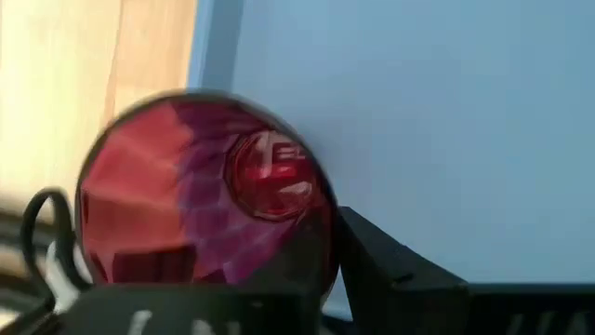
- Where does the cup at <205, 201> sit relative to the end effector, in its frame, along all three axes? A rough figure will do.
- 44 millimeters left, 7 millimeters up and 3 millimeters forward to get there.
